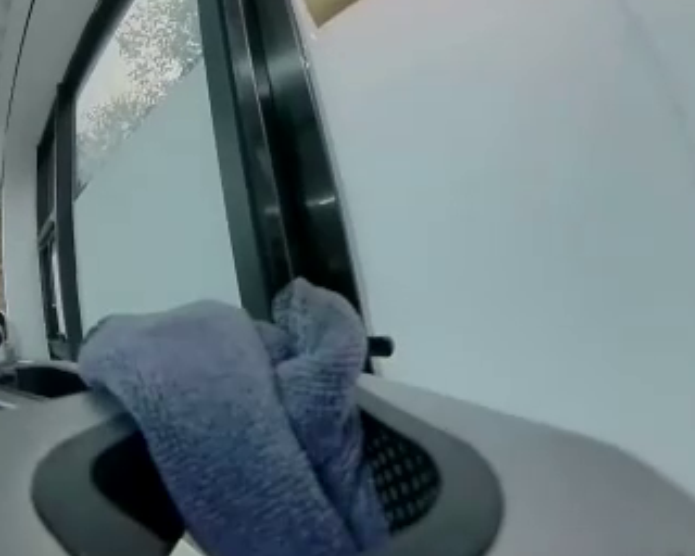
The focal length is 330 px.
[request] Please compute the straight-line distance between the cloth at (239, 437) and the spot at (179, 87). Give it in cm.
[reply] about 93.8 cm
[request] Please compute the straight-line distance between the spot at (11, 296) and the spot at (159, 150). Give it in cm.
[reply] about 215.1 cm
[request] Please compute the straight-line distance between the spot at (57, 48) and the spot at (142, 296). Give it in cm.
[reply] about 163.1 cm
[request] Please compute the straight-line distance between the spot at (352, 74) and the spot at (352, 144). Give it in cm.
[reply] about 10.3 cm
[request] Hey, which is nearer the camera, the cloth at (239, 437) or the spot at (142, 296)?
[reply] the cloth at (239, 437)
